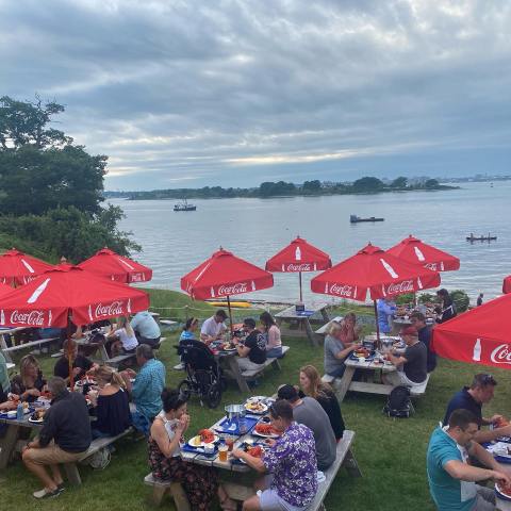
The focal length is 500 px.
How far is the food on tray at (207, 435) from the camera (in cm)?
571.7
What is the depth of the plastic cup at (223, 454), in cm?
538.3
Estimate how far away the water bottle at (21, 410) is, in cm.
666.0
